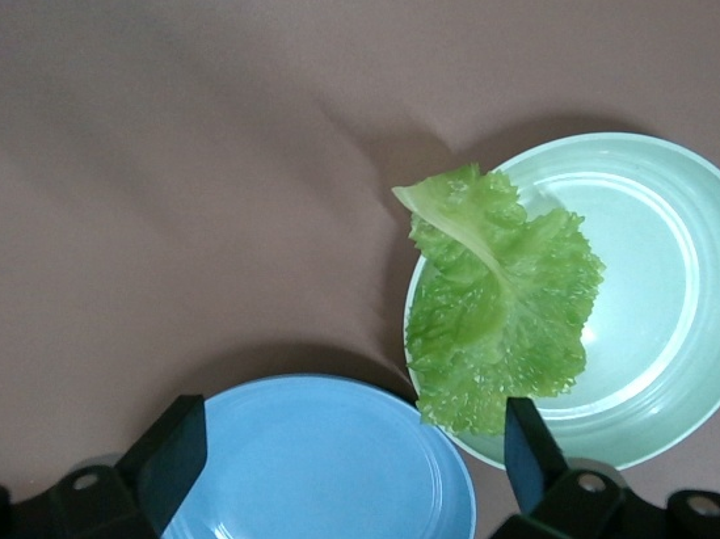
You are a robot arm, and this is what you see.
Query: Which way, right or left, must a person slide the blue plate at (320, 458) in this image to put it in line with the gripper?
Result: right
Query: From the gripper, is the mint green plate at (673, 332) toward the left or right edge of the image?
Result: right
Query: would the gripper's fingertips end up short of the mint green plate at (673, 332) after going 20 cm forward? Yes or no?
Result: no
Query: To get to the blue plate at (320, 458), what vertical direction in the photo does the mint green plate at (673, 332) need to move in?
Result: down
